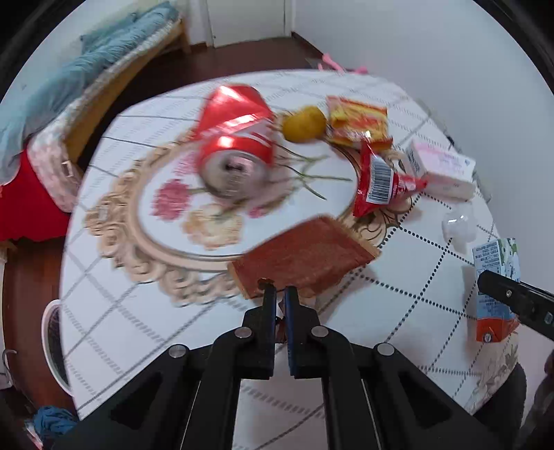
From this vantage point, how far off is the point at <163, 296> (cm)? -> approx. 15.9 centimeters
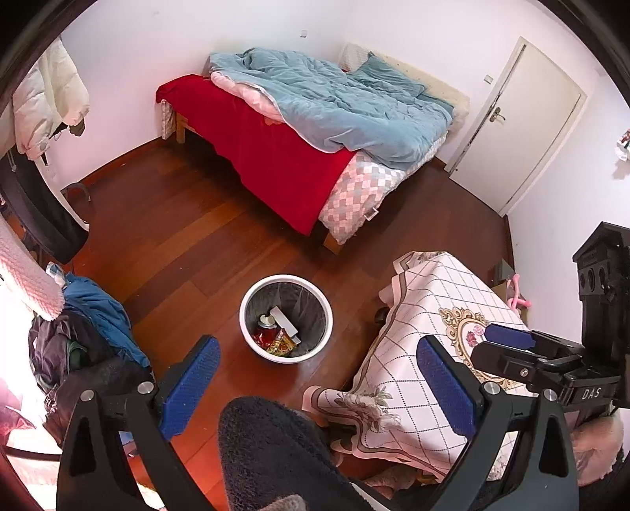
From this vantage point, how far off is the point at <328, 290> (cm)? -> approx. 103.7 centimeters
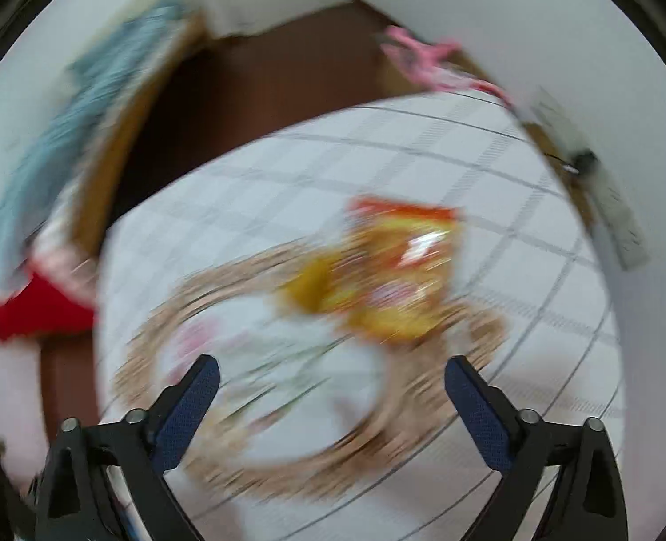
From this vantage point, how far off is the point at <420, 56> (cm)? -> approx. 64.2 centimeters
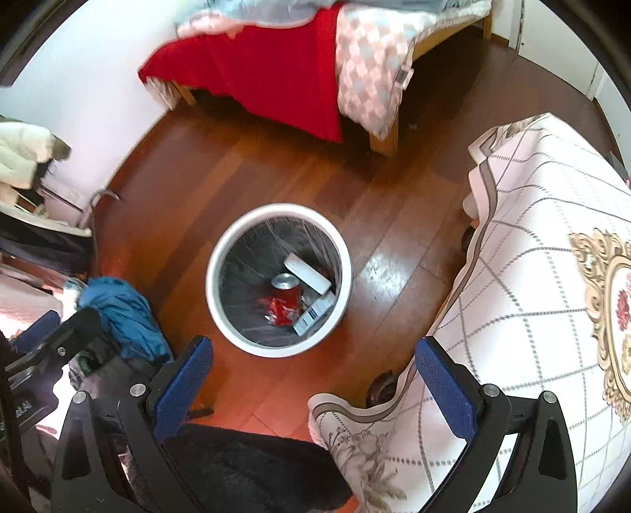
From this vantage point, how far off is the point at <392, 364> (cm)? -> approx. 54.1 centimeters
